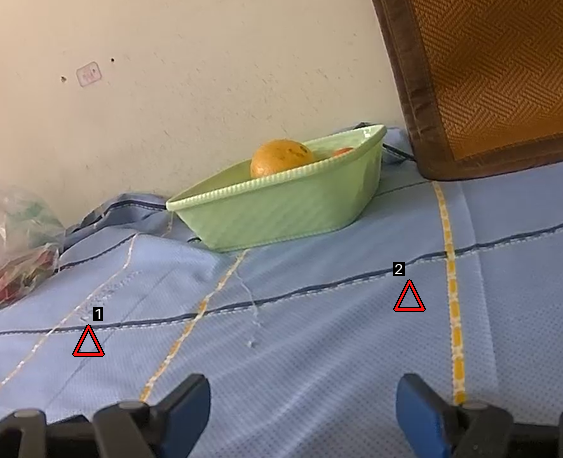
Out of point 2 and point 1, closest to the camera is point 2.
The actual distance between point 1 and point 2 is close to 23.1 cm.
